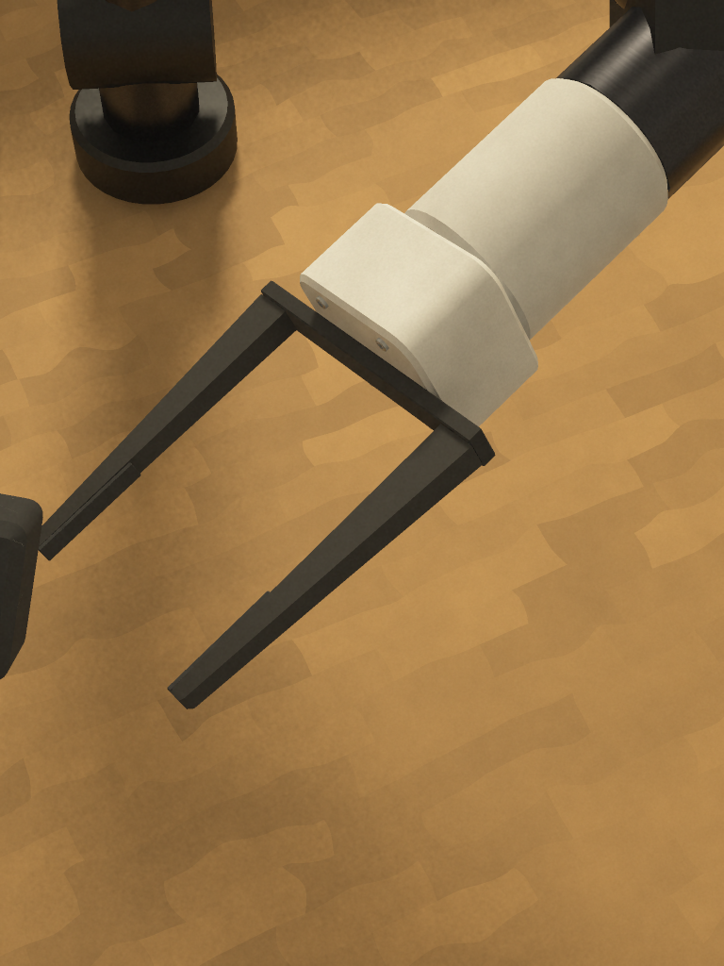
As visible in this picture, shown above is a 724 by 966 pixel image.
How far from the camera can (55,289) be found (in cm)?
95.9

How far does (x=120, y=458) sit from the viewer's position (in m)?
0.58

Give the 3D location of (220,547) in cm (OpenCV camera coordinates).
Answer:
(-7.4, 3.4, 86.5)

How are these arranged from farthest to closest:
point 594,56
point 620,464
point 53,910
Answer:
point 620,464
point 53,910
point 594,56

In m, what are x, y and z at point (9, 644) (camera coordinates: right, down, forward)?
(-0.106, 0.049, 0.500)

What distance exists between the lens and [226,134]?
98.4 cm

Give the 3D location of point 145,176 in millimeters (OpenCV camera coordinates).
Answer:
(-126, -178, 970)

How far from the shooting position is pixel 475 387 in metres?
0.55

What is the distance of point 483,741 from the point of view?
0.81 m

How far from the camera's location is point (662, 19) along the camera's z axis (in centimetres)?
55.8

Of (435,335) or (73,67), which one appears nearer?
(435,335)

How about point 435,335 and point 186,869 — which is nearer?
point 435,335

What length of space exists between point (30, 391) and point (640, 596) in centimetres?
35.0

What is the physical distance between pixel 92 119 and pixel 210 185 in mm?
79

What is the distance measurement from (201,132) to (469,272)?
1.586 feet

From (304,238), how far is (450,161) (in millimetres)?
108

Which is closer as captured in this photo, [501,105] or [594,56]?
[594,56]

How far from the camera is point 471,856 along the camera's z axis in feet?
2.54

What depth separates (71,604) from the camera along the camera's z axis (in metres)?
0.85

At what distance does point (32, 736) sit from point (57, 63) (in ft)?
1.53

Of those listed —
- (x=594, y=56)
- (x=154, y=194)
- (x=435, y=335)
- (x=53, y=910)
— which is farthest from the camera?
(x=154, y=194)

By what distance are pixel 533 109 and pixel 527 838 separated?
0.36 meters

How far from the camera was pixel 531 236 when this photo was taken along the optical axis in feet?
1.80
